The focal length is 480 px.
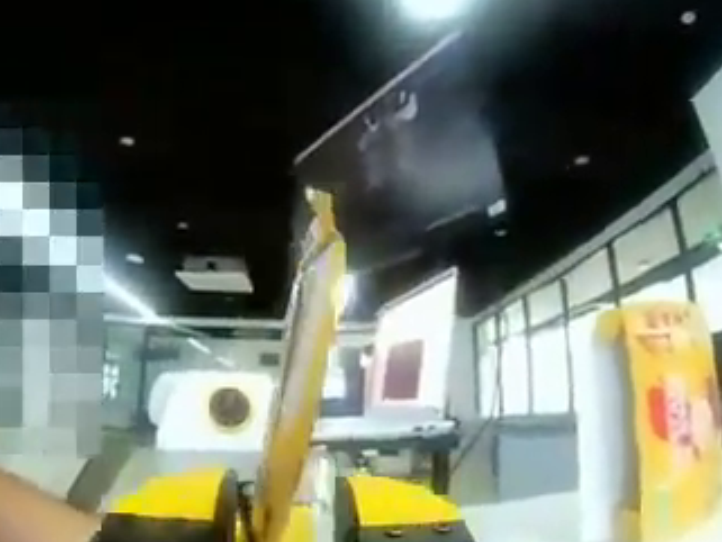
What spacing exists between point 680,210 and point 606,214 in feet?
2.464

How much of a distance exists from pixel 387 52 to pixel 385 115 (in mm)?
1583

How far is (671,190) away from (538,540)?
12.126ft

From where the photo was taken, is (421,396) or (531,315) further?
(531,315)

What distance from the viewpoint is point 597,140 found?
2.931 metres

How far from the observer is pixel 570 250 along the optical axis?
429.1cm

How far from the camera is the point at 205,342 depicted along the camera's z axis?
4.711 m

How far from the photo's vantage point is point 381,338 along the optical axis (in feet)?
3.279

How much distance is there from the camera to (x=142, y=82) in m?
2.260

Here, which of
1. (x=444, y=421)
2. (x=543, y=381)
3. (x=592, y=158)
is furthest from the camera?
(x=543, y=381)

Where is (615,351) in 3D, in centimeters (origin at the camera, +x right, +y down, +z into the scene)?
(25.6, 8.2, 41.9)

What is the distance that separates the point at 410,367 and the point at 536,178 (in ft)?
9.488

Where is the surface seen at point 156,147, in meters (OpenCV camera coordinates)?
(-1.307, -0.800, 2.771)

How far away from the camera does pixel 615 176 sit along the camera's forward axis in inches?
128.65

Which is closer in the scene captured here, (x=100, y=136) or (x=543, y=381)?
(x=100, y=136)

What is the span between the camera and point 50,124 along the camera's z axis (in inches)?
93.72

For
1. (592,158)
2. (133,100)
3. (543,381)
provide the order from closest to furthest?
1. (133,100)
2. (592,158)
3. (543,381)

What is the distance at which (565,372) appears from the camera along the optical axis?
174.57 inches

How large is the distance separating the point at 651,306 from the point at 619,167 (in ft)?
10.928

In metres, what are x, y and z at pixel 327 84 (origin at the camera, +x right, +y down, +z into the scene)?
(-0.165, -1.020, 2.443)

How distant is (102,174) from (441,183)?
9.681ft

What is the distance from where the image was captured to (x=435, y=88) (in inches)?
31.38

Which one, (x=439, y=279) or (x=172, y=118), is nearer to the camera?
(x=439, y=279)
